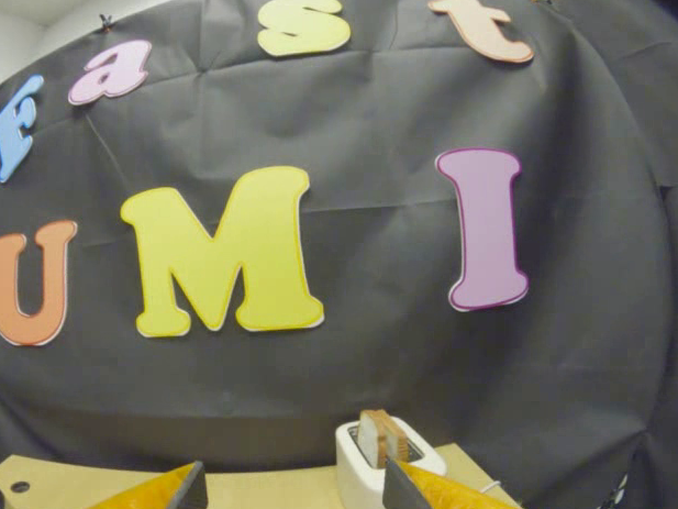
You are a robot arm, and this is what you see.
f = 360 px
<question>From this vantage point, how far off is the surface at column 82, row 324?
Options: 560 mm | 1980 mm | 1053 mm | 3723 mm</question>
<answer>560 mm</answer>
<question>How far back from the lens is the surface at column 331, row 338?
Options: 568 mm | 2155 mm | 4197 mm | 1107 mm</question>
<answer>568 mm</answer>
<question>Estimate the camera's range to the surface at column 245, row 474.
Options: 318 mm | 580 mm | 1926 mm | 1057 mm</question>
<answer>580 mm</answer>
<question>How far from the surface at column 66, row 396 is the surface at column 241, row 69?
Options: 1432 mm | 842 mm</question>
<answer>842 mm</answer>
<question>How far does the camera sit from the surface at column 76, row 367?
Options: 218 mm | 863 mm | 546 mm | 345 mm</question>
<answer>546 mm</answer>
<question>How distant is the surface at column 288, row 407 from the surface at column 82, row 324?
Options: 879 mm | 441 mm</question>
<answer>441 mm</answer>
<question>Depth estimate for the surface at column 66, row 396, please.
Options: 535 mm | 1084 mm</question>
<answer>535 mm</answer>
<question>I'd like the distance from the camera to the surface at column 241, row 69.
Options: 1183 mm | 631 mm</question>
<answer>631 mm</answer>
